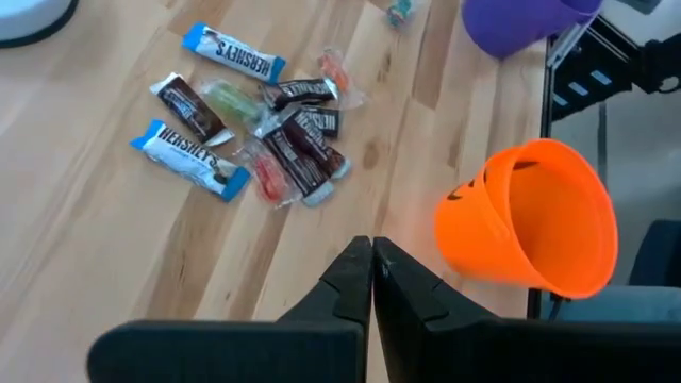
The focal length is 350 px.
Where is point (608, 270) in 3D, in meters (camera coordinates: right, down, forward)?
(0.246, 0.071, 0.315)

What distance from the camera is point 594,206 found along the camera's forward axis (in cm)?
34.8

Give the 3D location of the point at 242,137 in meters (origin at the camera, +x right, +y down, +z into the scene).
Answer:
(-0.096, -0.054, 0.326)

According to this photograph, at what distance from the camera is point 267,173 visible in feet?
1.068

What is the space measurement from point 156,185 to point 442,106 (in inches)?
13.40

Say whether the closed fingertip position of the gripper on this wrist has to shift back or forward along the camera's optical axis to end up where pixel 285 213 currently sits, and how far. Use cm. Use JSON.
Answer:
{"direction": "forward", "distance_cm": 21.6}

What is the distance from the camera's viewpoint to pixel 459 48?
0.484 m

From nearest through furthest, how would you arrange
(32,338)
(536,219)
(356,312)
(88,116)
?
(356,312)
(32,338)
(88,116)
(536,219)

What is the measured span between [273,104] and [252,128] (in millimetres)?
31

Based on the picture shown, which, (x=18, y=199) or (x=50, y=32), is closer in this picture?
(x=18, y=199)

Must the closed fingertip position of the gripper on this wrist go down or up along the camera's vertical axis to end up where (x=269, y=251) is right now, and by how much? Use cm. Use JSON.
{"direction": "down", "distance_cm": 3.3}

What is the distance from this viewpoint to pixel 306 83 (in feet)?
1.164

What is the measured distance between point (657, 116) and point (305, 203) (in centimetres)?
311.2

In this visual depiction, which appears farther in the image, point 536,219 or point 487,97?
point 487,97

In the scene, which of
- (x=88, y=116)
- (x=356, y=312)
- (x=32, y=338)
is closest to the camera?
(x=356, y=312)

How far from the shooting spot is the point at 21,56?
0.886 feet

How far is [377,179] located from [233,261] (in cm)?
17.1

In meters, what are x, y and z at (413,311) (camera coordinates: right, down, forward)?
(0.013, 0.022, 0.064)

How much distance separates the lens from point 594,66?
650 mm

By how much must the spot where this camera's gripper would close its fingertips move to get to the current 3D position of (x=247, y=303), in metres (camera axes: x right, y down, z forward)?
(-0.092, 0.075, 0.184)

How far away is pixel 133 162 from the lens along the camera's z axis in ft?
0.932

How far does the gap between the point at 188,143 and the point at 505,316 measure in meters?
0.391

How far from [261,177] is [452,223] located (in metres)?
0.201

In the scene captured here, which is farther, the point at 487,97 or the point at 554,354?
the point at 487,97

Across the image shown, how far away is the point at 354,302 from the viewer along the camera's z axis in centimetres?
6.5

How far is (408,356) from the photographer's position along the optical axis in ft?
0.226

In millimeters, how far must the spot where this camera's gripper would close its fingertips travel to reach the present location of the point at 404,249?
269
